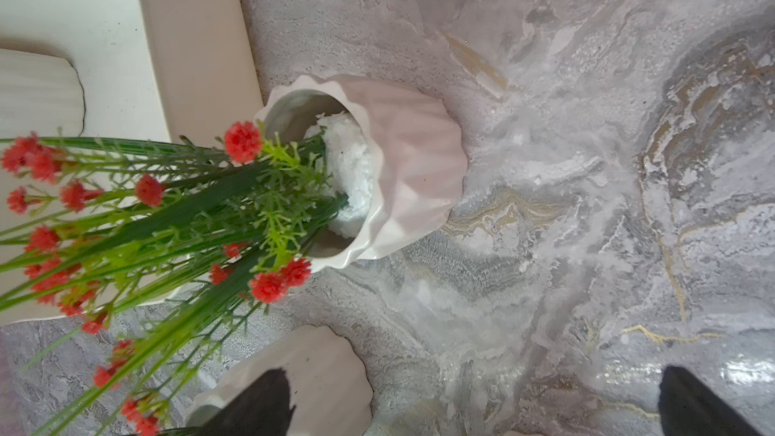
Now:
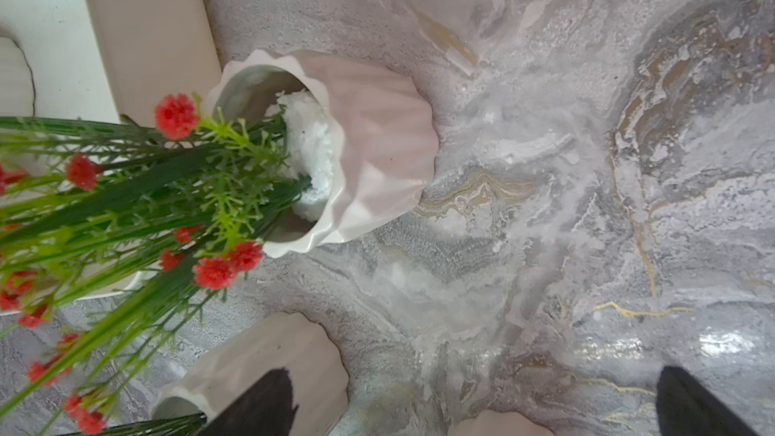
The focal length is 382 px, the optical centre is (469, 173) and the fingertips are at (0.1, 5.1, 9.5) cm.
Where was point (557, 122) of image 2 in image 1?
[585, 145]
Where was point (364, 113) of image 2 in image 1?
[401, 135]
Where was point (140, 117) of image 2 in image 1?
[187, 135]
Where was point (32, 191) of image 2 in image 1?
[103, 206]
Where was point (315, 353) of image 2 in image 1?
[341, 367]
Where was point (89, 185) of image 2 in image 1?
[155, 202]
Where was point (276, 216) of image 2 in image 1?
[314, 232]
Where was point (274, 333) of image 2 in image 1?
[302, 346]
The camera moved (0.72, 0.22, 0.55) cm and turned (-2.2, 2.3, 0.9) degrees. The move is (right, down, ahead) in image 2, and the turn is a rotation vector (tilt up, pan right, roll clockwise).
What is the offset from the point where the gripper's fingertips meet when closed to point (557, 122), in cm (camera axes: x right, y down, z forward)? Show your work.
Match in image 1: (585, 145)
Lens distortion: small, but non-square pixels can throw off triangulation
Estimated depth ~ 19.9 cm
Right of the camera ~ 4.6 cm
Down from the camera ~ -2.5 cm
Offset = (right, down, depth) - fingertips = (4.6, -2.5, 19.9) - (0.1, 5.1, 9.5) = (4.5, -7.6, 10.4) cm
Between the fingers? no
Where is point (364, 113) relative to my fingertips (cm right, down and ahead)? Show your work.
Match in image 1: (401, 135)
Lens distortion: small
With the camera's turn undone = (401, 135) rotated by (2.2, -2.3, -0.9) degrees = (384, 121)
Disparity in x = 384 - 364 = 20 px
Pixels from centre = 384 - 469 = -85 px
Depth = (focal length * move right - pixels from centre * move ahead) / disparity = (382 * 0.72 - (-85) * 0.55) / 20 = (275.04 - (-46.75)) / 20 = 321.79 / 20 = 16.1 cm
Right of the camera = (x - centre x) * depth / focal length = (364 - 469) * 16.1 / 382 = -4.4 cm
Down from the camera = (y - centre y) * depth / focal length = (113 - 173) * 16.1 / 382 = -2.5 cm
Offset = (right, down, depth) - fingertips = (-4.4, -2.5, 16.1) - (0.1, 5.1, 9.5) = (-4.5, -7.6, 6.6) cm
Between the fingers? no
